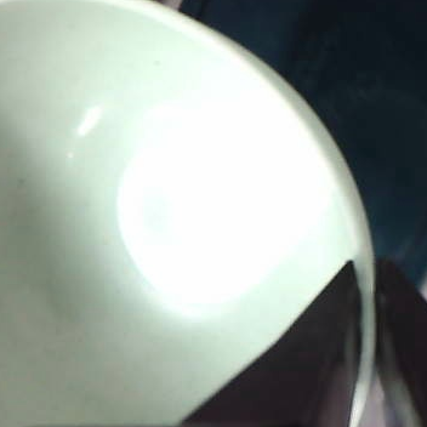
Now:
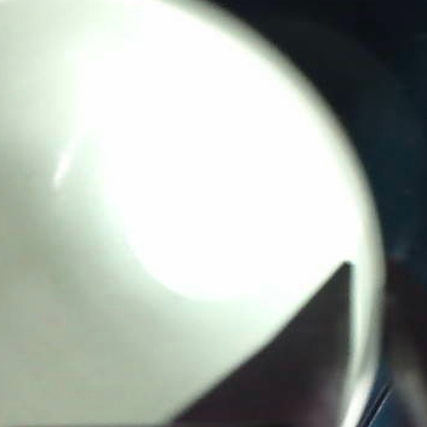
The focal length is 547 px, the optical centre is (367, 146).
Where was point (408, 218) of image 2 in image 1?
[417, 142]
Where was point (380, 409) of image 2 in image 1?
hidden
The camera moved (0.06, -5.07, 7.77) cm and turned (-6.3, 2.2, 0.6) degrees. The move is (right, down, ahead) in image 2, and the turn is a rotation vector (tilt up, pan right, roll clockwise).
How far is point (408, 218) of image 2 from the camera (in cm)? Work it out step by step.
Same point in image 1: (417, 142)
Lens distortion: small
Corrected for the turn = (417, 142) rotated by (6.3, -2.2, -0.6) degrees = (396, 81)
Shift in y = 81 - 218 = -137 px
Pixels from centre = 81 - 146 = -65 px
Depth = (focal length * move down - pixels from centre * move ahead) / shift = (547 * (-5.07) - (-65) * 7.77) / (-137) = (-2773.29 - (-505.05)) / (-137) = -2268.24 / (-137) = 16.6 cm
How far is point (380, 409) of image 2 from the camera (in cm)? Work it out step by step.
Same point in image 1: hidden, so can't triangulate
Depth ~ 17.5 cm
